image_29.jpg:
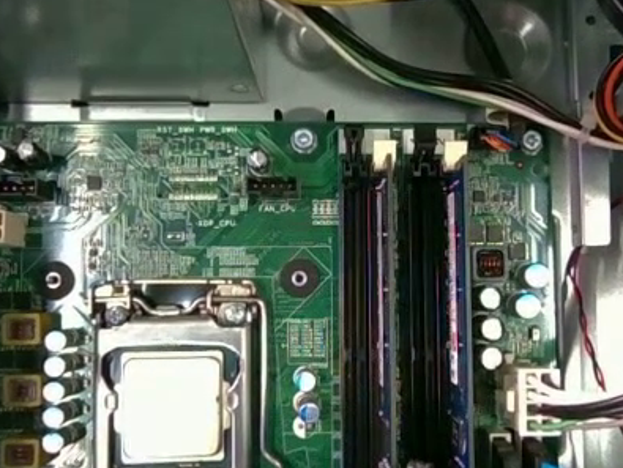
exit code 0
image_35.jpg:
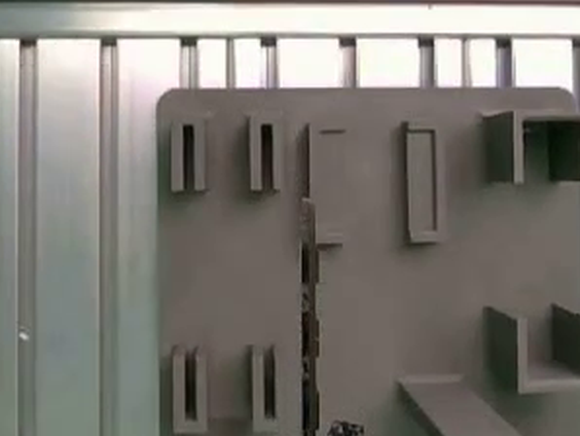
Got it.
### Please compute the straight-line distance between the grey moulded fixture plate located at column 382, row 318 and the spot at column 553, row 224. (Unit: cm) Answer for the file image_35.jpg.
9.7 centimetres

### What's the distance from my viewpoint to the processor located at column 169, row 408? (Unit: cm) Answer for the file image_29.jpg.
18.7 centimetres

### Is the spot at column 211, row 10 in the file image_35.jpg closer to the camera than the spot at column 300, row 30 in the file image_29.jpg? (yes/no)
no

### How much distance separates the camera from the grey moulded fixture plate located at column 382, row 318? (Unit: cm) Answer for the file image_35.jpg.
38.3 centimetres

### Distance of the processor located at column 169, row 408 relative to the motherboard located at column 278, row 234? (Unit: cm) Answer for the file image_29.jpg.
6.2 centimetres

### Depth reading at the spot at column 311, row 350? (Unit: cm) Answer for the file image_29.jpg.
19.3 centimetres

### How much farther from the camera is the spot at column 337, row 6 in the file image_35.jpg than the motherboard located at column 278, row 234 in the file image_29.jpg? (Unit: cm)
18.4 centimetres

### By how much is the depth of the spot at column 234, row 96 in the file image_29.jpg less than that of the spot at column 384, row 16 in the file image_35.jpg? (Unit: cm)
17.8 centimetres

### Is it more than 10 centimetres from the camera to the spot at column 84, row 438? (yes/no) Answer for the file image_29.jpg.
yes

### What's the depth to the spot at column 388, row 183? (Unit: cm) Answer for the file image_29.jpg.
18.5 centimetres

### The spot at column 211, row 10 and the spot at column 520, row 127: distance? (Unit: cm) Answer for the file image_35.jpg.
15.8 centimetres

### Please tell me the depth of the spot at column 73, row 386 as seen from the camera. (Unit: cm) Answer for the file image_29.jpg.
19.0 centimetres

